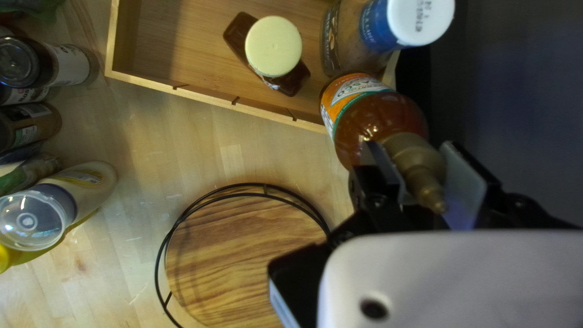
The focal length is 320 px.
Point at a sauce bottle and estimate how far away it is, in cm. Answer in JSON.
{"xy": [264, 40], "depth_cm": 19.3}
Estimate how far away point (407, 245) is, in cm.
7.7
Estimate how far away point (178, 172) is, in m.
0.421
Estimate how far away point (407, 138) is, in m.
0.157
